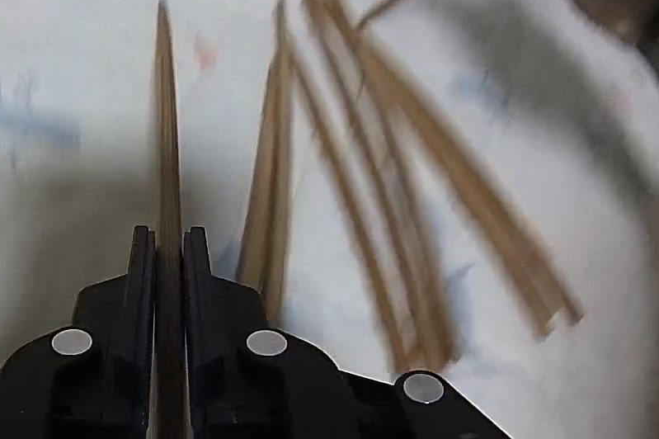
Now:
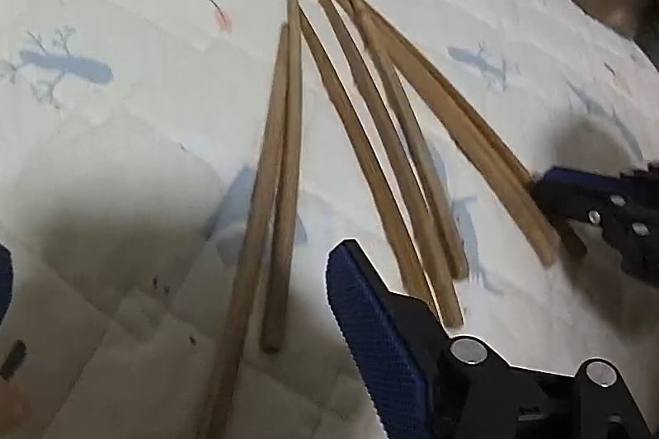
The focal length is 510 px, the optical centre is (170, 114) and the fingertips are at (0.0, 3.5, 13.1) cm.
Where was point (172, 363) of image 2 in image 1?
out of view
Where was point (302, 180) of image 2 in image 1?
[290, 258]
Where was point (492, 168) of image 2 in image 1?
[492, 229]
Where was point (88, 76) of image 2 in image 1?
[54, 134]
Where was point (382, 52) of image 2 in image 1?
[378, 92]
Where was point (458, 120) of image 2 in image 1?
[458, 173]
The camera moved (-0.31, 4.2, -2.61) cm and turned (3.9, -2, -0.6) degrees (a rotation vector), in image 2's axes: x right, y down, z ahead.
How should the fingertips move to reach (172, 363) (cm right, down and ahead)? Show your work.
In image 1: out of view, so can't triangulate
Depth ≈ 14.9 cm
Right of the camera ≈ 0.1 cm
Down from the camera ≈ 8.0 cm
Offset = (right, down, depth) − fingertips = (0.1, 8.0, 14.9) − (0.0, 3.5, 13.1) = (0.1, 4.5, 1.8) cm
If I closed now, would that point be between the fingertips? no
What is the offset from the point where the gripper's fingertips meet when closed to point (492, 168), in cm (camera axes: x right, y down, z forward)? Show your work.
In image 1: (492, 229)
Lens distortion: too large to triangulate
Depth ≈ 21.5 cm
Right of the camera ≈ 15.9 cm
Down from the camera ≈ 2.7 cm
Offset = (right, down, depth) − fingertips = (15.9, 2.7, 21.5) − (0.0, 3.5, 13.1) = (15.9, -0.8, 8.4) cm
If I closed now, would that point be between the fingertips? no
